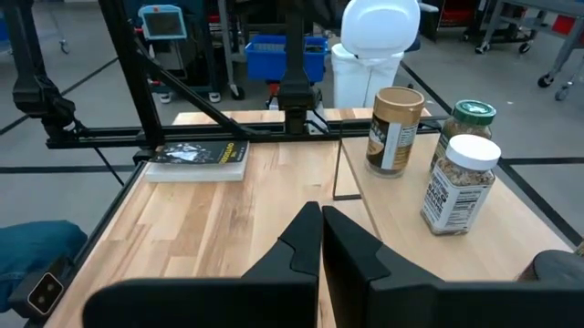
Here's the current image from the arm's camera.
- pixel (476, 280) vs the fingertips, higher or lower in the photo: lower
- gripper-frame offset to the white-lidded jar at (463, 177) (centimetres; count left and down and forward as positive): [-15.1, +5.2, +16.6]
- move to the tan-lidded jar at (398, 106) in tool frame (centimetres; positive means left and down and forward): [-11.3, +0.0, +25.9]
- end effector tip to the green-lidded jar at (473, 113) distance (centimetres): 31.0
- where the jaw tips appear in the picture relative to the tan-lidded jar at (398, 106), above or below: below
